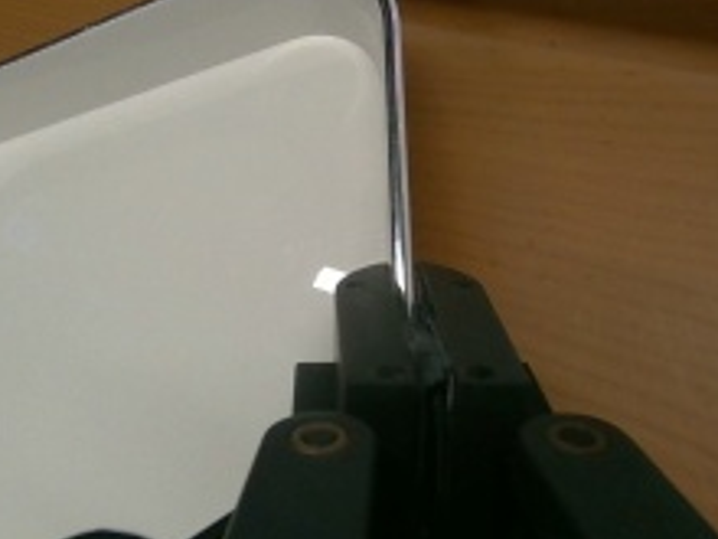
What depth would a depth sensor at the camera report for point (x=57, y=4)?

About 20.0 centimetres.

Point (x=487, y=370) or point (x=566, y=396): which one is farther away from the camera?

Point (x=566, y=396).

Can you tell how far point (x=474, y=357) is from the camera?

About 7.9 centimetres.

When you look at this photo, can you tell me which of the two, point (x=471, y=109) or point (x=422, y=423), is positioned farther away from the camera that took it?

Point (x=471, y=109).

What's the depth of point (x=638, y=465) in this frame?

About 6.6 centimetres.

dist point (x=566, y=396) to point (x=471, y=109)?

About 5.6 centimetres.

